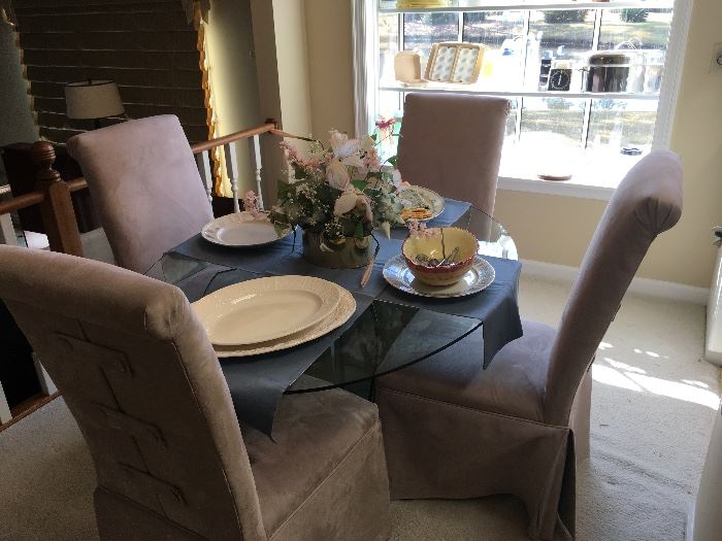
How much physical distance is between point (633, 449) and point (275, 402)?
1.41 m

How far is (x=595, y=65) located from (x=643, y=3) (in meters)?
0.32

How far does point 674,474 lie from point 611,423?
0.29 metres

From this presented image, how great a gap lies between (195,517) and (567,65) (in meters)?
2.76

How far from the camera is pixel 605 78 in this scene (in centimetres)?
295

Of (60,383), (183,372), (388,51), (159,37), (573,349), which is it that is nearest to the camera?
(183,372)

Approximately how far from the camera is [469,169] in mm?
2480

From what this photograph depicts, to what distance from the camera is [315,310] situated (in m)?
1.52

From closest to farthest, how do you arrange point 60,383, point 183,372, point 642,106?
point 183,372 < point 60,383 < point 642,106

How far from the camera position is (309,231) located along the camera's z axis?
172 centimetres

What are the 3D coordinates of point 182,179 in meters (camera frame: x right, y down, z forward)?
(-0.67, -0.34, 2.29)

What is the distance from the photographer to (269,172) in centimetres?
364

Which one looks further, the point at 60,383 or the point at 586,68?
the point at 586,68

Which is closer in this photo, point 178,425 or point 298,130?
point 178,425

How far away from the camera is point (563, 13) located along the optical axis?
9.96ft

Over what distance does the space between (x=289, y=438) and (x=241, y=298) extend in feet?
1.23

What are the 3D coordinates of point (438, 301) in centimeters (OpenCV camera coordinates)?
(20, 8, 156)

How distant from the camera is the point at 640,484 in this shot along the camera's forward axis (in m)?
1.91

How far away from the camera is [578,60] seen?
308 cm

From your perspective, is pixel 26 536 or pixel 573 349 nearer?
pixel 573 349

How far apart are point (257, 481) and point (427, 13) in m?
2.84

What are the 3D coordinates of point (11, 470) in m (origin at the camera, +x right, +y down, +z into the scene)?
(-1.18, 0.67, 2.05)

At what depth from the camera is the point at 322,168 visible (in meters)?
1.64
